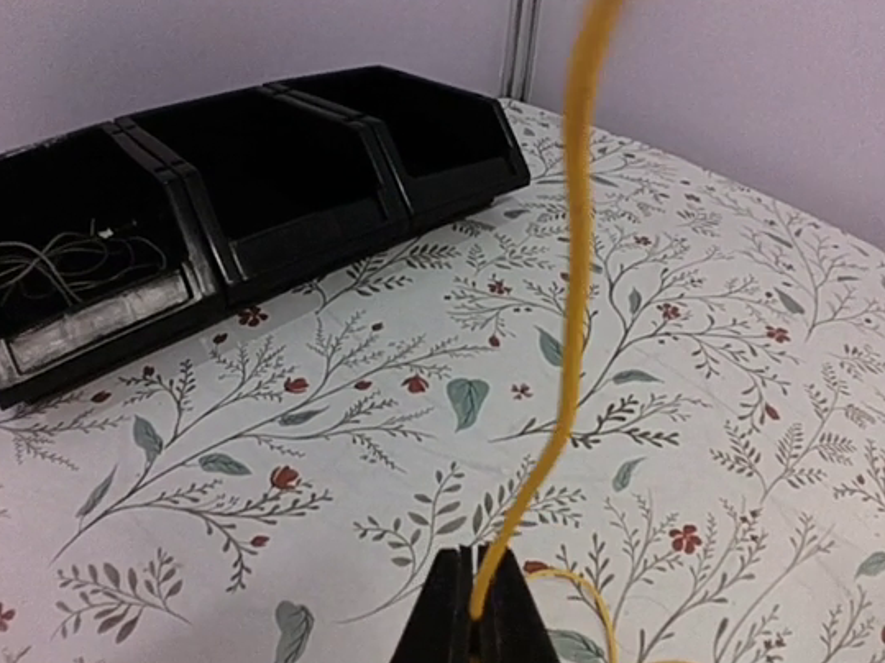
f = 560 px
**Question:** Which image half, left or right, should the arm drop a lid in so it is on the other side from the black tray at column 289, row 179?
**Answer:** right

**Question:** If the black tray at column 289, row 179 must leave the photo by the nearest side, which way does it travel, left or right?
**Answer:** left

